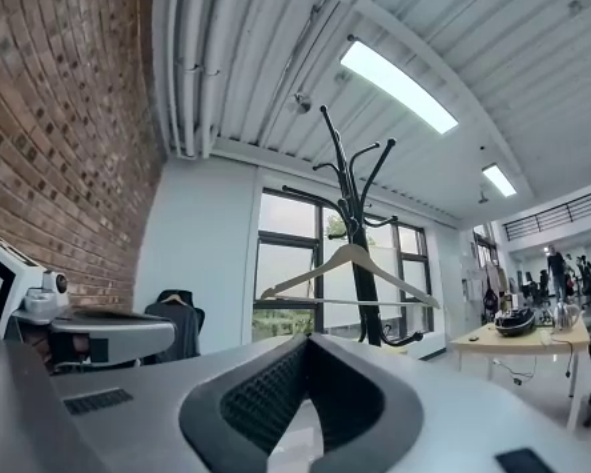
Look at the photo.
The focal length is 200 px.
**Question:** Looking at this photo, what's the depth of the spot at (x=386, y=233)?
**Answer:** 3.39 m.

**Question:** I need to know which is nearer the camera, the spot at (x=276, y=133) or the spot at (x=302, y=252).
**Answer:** The spot at (x=276, y=133).

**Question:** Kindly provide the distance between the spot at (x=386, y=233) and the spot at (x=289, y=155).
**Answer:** 2.21 m.

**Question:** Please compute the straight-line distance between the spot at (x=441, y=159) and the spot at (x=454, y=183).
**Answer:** 0.79 m.

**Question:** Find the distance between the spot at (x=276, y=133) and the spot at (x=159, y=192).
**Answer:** 1.40 m.

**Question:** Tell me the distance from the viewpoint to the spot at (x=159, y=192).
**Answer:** 1.86 m.

